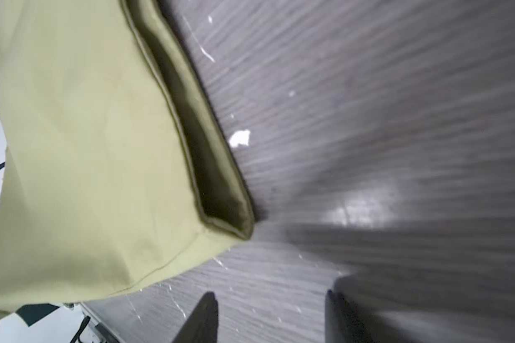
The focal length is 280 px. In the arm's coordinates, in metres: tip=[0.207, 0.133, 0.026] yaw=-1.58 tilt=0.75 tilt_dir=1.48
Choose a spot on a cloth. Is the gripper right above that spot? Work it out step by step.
Cloth: pixel (109, 220)
Spot straight below the gripper: (296, 280)
Offset right in the image ≈ -0.122 m
Offset up in the image ≈ -0.023 m (as if seen from straight overhead; perspective puts the point's pixel above the landing spot)
Image right, in the arm's axes = (cos(yaw), sin(yaw)) = (cos(-1.58), sin(-1.58)) = (-0.009, -1.000)
Image up, in the arm's axes = (-sin(yaw), cos(yaw)) = (1.000, -0.009)
Move = offset right × image right + offset up × image up = -0.122 × (-0.009, -1.000) + (-0.023) × (1.000, -0.009) = (-0.022, 0.122) m
New position = tip + move = (0.207, 0.133) + (-0.022, 0.122) = (0.185, 0.255) m
Distance to move = √((-0.022)² + 0.122²) = 0.124 m
Lined up (within 0.02 m)? 0.124 ≥ 0.02, so no
